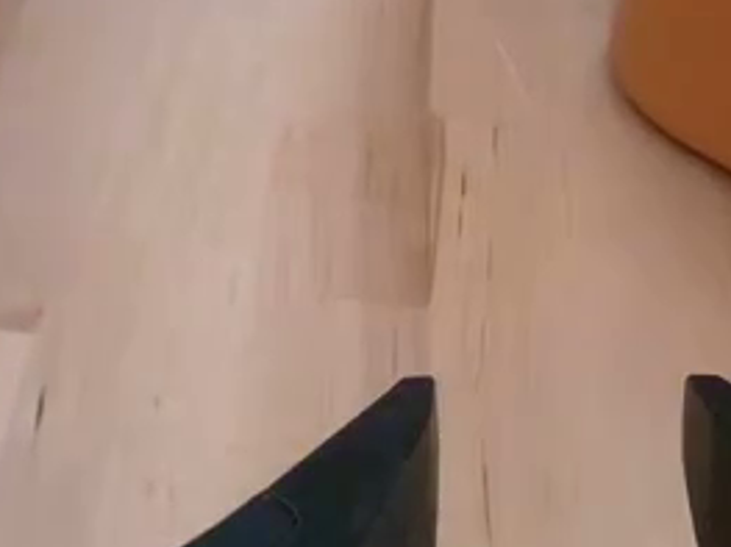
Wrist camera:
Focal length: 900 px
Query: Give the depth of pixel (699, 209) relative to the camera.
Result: 269 mm
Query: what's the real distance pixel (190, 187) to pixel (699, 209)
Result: 151 mm
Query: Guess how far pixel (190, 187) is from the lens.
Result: 244 mm
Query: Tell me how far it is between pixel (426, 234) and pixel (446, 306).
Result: 24 mm
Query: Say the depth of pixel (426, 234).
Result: 247 mm
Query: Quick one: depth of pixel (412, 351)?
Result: 225 mm
